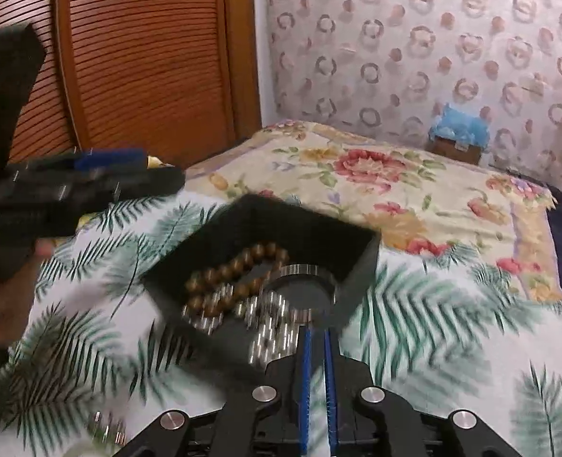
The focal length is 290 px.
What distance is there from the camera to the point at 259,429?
0.063 m

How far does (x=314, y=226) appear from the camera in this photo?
232mm

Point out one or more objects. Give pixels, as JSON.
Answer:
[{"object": "bangle", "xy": [302, 288]}]

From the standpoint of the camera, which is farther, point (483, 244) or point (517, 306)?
point (483, 244)

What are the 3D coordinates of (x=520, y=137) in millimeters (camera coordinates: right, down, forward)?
(1452, -632, 1323)

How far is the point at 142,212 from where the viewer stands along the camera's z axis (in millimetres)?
384

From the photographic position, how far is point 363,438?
59 mm

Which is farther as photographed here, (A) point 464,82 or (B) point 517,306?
(A) point 464,82

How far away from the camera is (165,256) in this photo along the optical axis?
207 millimetres

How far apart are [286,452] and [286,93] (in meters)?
2.340

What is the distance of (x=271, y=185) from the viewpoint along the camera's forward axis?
3.219 feet

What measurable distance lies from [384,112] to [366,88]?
0.206 m

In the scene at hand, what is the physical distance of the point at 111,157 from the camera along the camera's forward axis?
0.195 meters

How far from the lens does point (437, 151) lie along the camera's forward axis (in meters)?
1.536

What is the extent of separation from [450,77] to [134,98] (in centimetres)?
171.6

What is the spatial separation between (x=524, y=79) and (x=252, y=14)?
1.868 metres

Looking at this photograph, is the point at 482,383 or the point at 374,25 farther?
the point at 374,25

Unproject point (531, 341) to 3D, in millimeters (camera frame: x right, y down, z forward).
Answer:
(199, 85, 158)
